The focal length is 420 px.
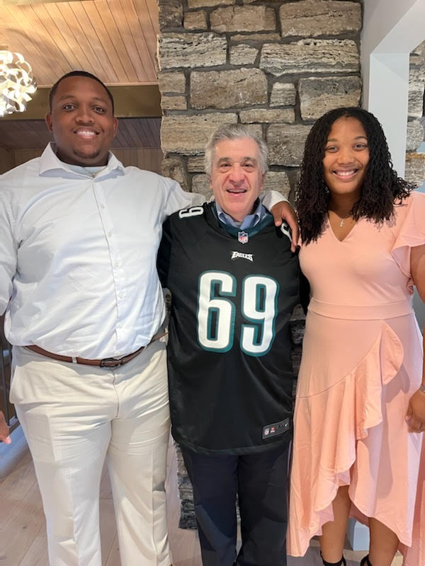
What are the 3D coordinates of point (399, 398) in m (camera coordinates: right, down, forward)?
(0.59, 0.36, 1.33)

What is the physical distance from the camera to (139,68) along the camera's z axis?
409cm

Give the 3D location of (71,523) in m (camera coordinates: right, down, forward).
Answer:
(-0.45, 0.77, 1.36)

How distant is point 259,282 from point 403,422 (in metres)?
0.63

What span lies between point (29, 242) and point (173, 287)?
0.46 m

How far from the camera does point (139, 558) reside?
155cm

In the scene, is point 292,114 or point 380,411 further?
point 292,114

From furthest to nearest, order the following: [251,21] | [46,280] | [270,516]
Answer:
[251,21] → [270,516] → [46,280]

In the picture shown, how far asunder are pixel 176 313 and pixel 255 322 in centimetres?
27

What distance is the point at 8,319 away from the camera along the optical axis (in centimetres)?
134

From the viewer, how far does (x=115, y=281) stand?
130 centimetres

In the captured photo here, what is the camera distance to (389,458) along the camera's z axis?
1350mm

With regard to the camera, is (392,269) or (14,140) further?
(14,140)

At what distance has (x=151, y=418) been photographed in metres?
1.45

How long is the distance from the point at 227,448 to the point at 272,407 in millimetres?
200

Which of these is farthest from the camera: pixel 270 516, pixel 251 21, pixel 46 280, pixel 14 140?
pixel 14 140

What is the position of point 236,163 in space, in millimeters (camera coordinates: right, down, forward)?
(78, -391, 1386)

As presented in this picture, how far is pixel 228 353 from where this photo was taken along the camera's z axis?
133 centimetres

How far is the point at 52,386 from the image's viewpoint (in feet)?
4.29

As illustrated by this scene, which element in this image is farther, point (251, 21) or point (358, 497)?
point (251, 21)

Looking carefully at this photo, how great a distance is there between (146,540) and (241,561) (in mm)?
357

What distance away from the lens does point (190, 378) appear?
1.40 meters

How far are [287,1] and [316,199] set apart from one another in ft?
3.23
